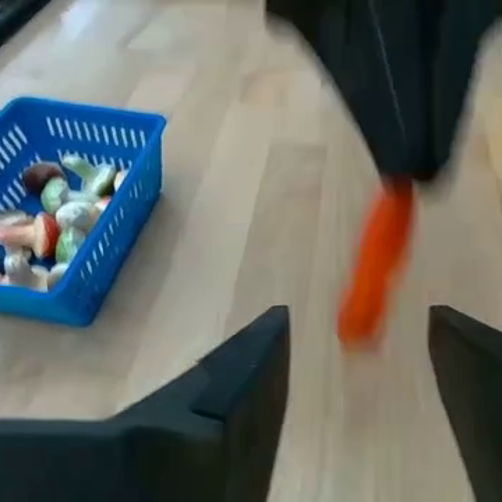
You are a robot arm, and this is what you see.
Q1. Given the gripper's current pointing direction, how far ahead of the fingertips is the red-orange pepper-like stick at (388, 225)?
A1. 0.8 cm

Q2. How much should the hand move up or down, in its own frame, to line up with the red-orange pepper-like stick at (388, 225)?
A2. up by 2.5 cm

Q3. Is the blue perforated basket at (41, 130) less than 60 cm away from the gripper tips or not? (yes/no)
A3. yes

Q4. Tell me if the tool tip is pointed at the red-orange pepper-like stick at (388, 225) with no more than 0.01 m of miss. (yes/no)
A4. no

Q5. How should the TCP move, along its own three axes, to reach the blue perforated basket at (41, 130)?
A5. left by 21.2 cm, then up by 3.0 cm, then forward by 23.8 cm

